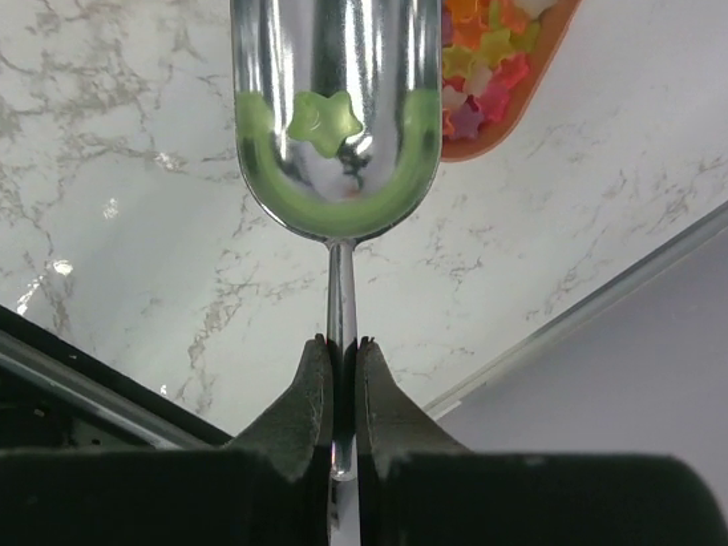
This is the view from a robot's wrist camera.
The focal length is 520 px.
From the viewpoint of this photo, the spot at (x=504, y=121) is 282 millimeters away.
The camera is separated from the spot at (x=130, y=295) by 352 millimeters.
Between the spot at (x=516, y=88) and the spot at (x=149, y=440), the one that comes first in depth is the spot at (x=516, y=88).
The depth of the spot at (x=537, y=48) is 269 millimeters.
